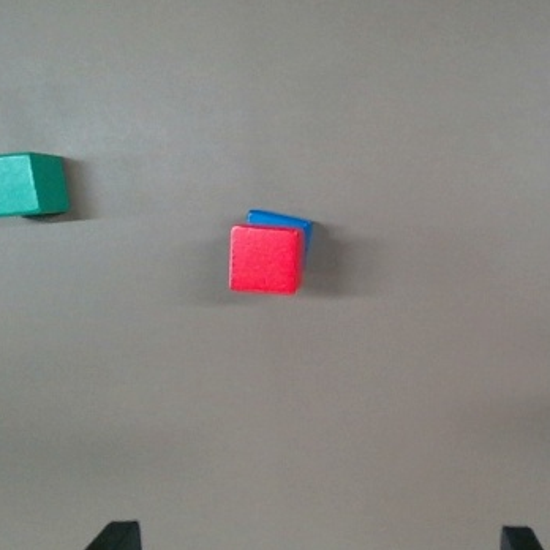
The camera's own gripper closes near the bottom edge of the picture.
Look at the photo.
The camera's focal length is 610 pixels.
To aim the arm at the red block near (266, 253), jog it 61mm to the left and 74mm up.
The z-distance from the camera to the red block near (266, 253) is 454mm.
